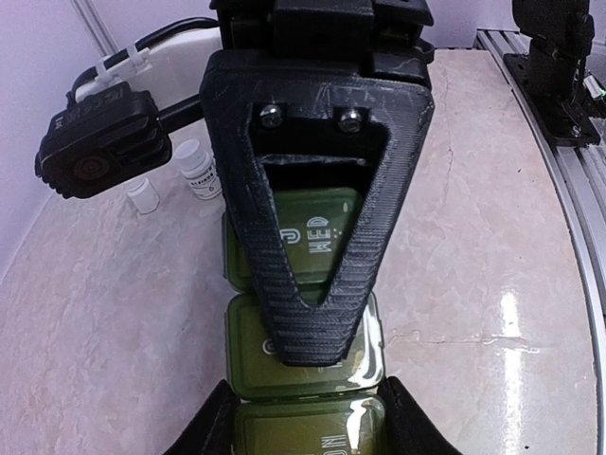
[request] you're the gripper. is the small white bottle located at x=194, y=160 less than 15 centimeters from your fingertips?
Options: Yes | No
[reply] No
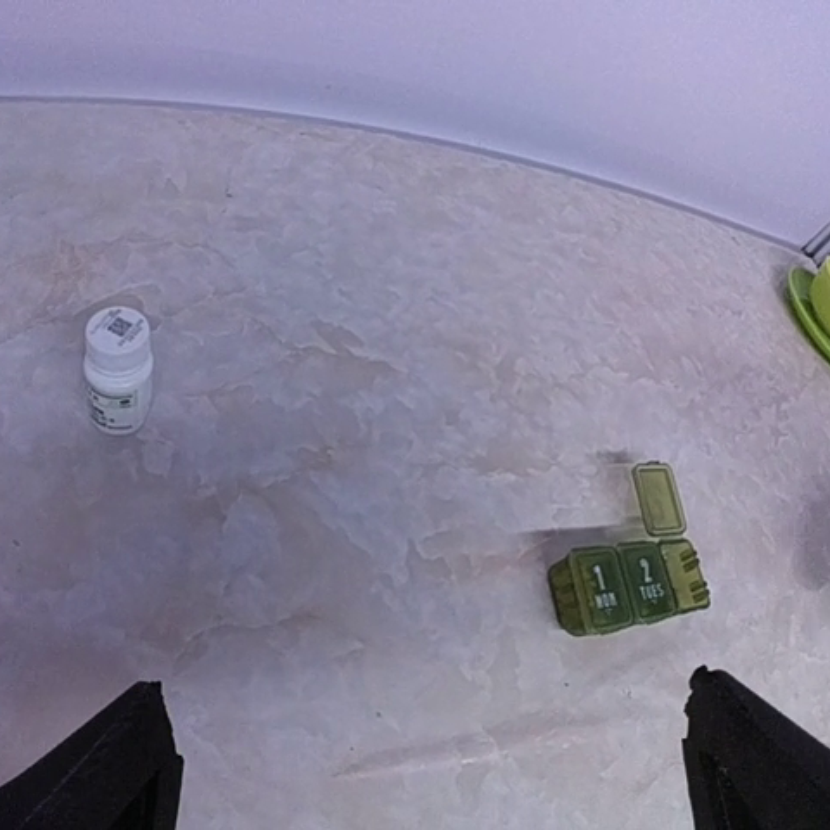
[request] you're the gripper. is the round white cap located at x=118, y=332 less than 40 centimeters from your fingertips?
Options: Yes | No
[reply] Yes
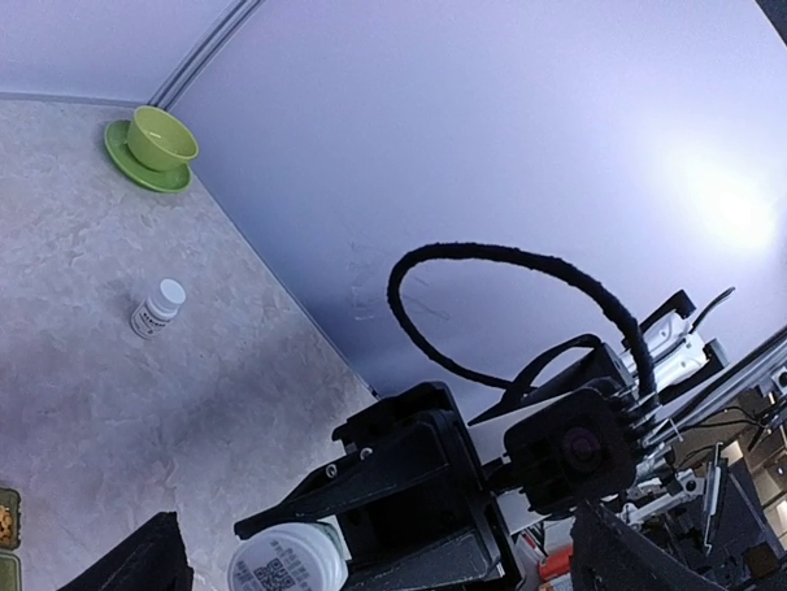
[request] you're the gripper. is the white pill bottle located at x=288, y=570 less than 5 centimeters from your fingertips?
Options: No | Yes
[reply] Yes
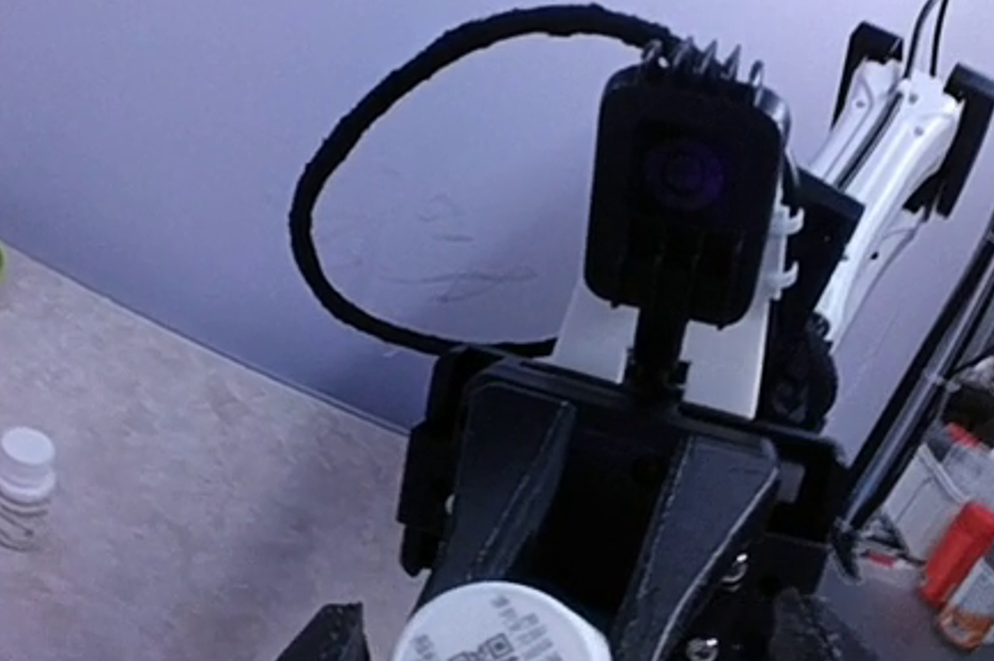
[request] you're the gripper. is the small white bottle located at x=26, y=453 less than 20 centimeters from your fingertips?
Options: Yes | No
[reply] No
